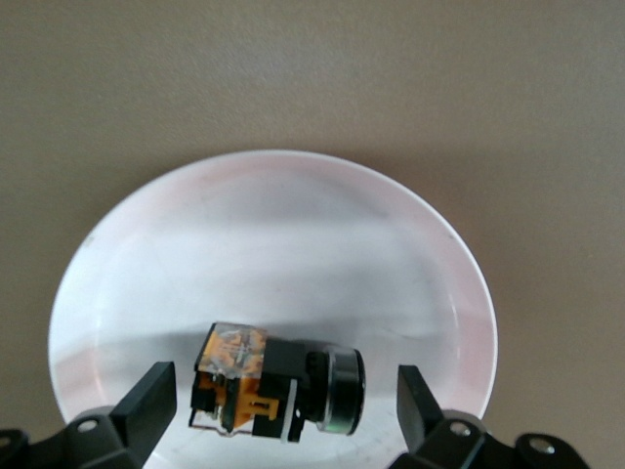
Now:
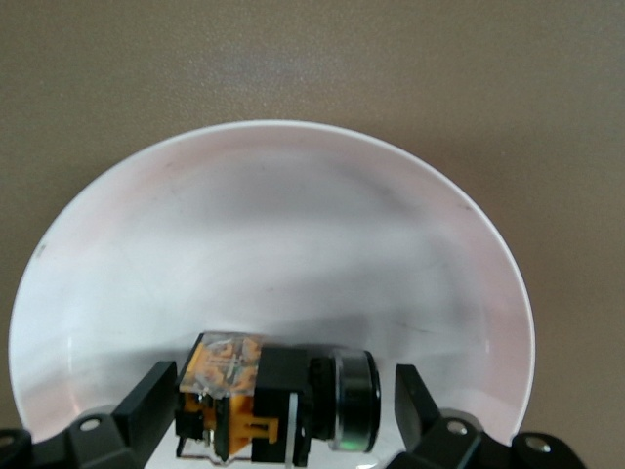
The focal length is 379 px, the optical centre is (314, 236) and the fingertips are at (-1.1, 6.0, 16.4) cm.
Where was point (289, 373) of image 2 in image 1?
[290, 363]
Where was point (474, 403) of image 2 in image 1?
[445, 393]
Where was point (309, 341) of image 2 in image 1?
[306, 337]
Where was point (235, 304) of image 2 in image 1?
[246, 300]
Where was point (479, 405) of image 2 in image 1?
[449, 395]
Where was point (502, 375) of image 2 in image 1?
[469, 371]
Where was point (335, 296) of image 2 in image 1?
[332, 300]
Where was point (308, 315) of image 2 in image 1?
[307, 314]
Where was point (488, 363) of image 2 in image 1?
[458, 363]
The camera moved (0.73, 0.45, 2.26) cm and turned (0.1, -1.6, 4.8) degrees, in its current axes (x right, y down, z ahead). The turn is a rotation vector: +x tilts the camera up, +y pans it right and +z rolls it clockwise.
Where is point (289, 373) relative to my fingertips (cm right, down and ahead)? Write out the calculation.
In image 1: (290, 363)
Lens distortion: small
Corrected for the turn = (290, 363) rotated by (-0.1, 1.6, -4.8) degrees = (311, 365)
Shift in x = 311 - 289 = 22 px
Pixels from centre = 311 - 314 = -3 px
Depth = (focal length * move right - pixels from centre * move ahead) / shift = (379 * 0.73 - (-3) * 2.26) / 22 = (276.67 - (-6.78)) / 22 = 283.45 / 22 = 12.9 cm
Right of the camera = (x - centre x) * depth / focal length = (289 - 314) * 12.9 / 379 = -0.9 cm
Down from the camera = (y - centre y) * depth / focal length = (373 - 236) * 12.9 / 379 = 4.7 cm
From the fingertips = (right, down, depth) - fingertips = (-0.9, 4.7, 12.9) - (-1.1, 6.0, 16.4) = (0.2, -1.3, -3.5) cm
If I closed now, would that point be between the fingertips? maybe
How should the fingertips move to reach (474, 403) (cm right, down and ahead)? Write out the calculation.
In image 1: (445, 393)
Lens distortion: small, but there's too little parallax to triangulate reliably
Estimated depth ~ 15.3 cm
Right of the camera = (x - centre x) * depth / focal length = (474 - 314) * 15.3 / 379 = 6.5 cm
Down from the camera = (y - centre y) * depth / focal length = (403 - 236) * 15.3 / 379 = 6.7 cm
From the fingertips = (right, down, depth) - fingertips = (6.5, 6.7, 15.3) - (-1.1, 6.0, 16.4) = (7.6, 0.7, -1.1) cm
If I closed now, would that point be between the fingertips? no
